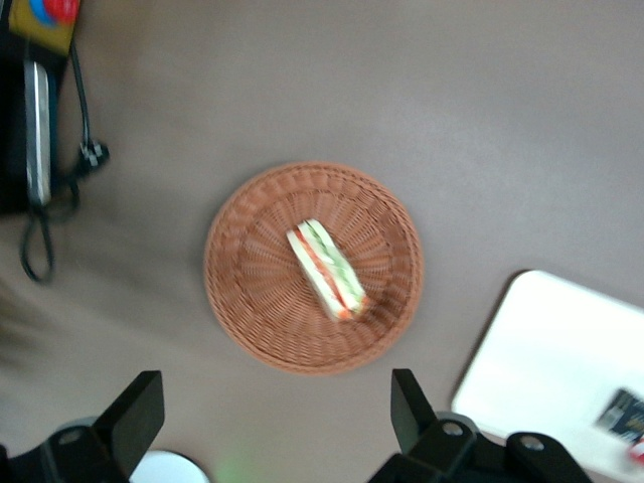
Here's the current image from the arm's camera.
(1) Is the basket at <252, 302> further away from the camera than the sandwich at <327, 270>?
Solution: Yes.
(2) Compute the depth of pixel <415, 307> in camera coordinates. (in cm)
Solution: Roughly 53.4 cm.
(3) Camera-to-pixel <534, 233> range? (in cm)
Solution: The depth is 57.0 cm.
